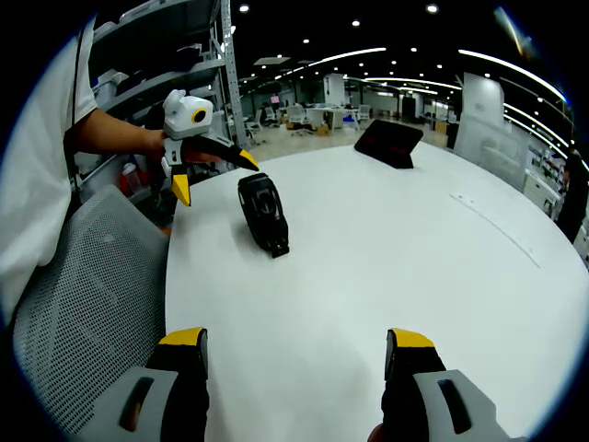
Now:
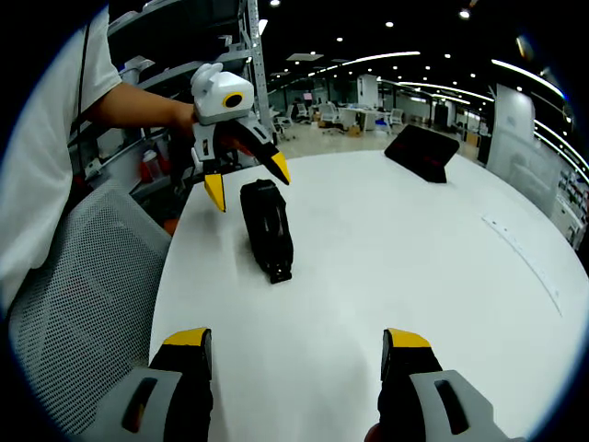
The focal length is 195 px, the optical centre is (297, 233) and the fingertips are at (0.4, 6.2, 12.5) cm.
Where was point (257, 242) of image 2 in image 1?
[257, 225]
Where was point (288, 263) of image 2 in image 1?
[285, 240]
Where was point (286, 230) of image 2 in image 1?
[281, 212]
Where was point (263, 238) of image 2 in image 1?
[262, 221]
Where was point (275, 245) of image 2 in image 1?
[273, 225]
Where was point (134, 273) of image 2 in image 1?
[137, 275]
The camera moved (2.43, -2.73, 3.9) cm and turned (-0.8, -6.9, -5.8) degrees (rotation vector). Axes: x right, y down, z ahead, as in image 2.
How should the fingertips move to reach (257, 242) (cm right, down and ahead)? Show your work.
In image 1: (257, 225)
Lens distortion: small
Without the rotation = (257, 225) rotated by (0.8, 6.9, 5.8) degrees = (282, 220)
Shift in x = 282 - 257 = 25 px
Pixels from centre = 282 - 297 = -15 px
Depth = (focal length · move right - pixels from centre · move ahead) / shift = (195 · 2.43 - (-15) · 3.9) / 25 = (473.85 - (-58.5)) / 25 = 532.35 / 25 = 21.3 cm
Right of the camera = (x - centre x) · depth / focal length = (257 - 297) · 21.3 / 195 = -4.4 cm
Down from the camera = (y - centre y) · depth / focal length = (242 - 233) · 21.3 / 195 = 1.0 cm
From the fingertips = (right, down, depth) - fingertips = (-4.4, 1.0, 21.3) - (0.4, 6.2, 12.5) = (-4.8, -5.2, 8.8) cm
Between the fingers? no
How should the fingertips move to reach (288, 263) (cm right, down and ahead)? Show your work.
In image 1: (285, 240)
Lens distortion: small
Without the rotation = (285, 240) rotated by (0.8, 6.9, 5.8) degrees = (308, 237)
Shift in y = 237 - 263 = -26 px
Pixels from centre = 237 - 233 = 4 px
Depth = (focal length · move down - pixels from centre · move ahead) / shift = (195 · (-2.73) - 4 · 3.9) / (-26) = (-532.35 - 15.6) / (-26) = -547.95 / (-26) = 21.1 cm
Right of the camera ≈ -1.0 cm
Down from the camera ≈ 3.4 cm
From the fingertips = (right, down, depth) - fingertips = (-1.0, 3.4, 21.1) - (0.4, 6.2, 12.5) = (-1.4, -2.8, 8.6) cm
Between the fingers? no
